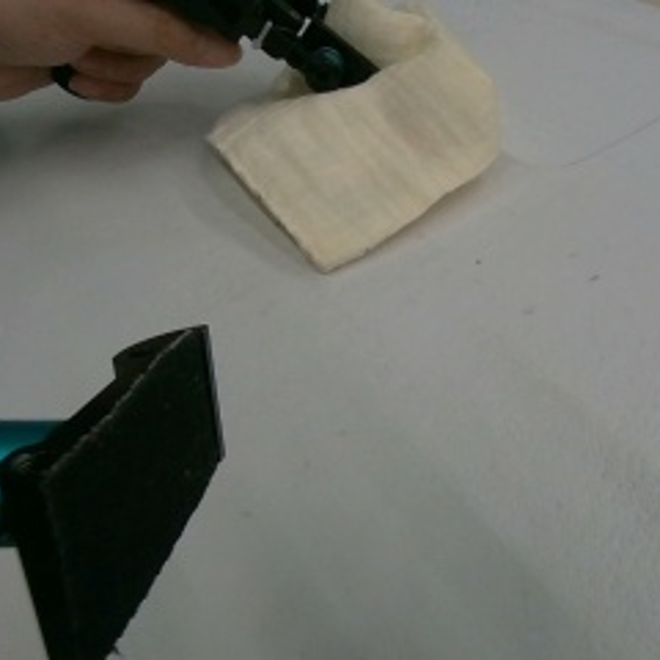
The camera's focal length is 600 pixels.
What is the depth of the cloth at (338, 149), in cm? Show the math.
True span ≈ 11.1 cm
Edge pixels: (269, 211), (456, 44)
Apparent span = √((456 - 269)² + (211 - 44)²) = 251 px
Depth = focal length · true span / apparent span = 600 · 11.1 / 251 = 26.5 cm
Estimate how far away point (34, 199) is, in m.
0.26
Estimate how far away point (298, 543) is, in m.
0.15
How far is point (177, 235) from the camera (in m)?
0.24
